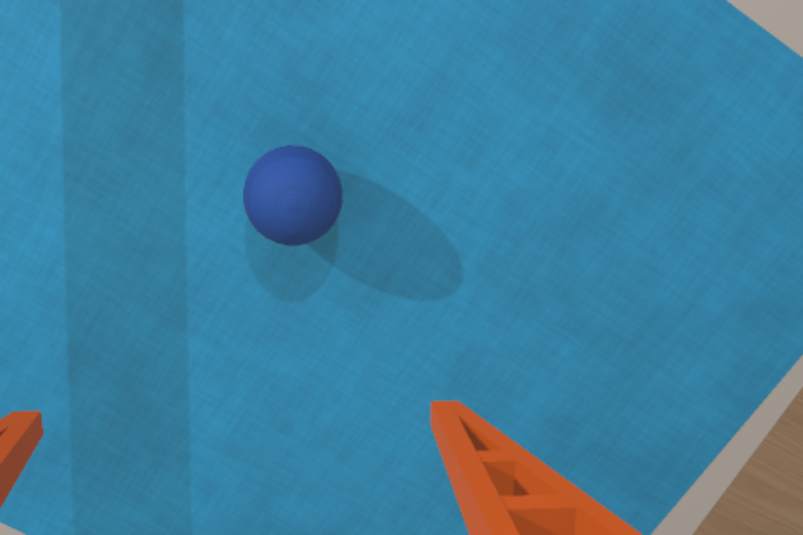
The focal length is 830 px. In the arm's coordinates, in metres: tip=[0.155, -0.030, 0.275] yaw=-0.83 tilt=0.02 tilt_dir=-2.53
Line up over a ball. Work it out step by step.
Ball: pixel (292, 195)
Spot straight below the gripper: (266, 202)
Gap right in the image ≈ 0.011 m
Gap up in the image ≈ 0.003 m
Image right, in the arm's axes = (cos(yaw), sin(yaw)) = (cos(-0.83), sin(-0.83)) = (0.675, -0.738)
Image up, in the arm's axes = (-sin(yaw), cos(yaw)) = (0.738, 0.675)
Move = gap right · image right + gap up · image up = 0.011 · (0.675, -0.738) + 0.003 · (0.738, 0.675) = (0.010, -0.006) m
Target = tip + move = (0.155, -0.030) + (0.010, -0.006) = (0.165, -0.036) m
Length of the move = √(0.010² + (-0.006)²) = 0.012 m
Lined up to begin with (within 0.02 m)? 0.012 < 0.02, so yes
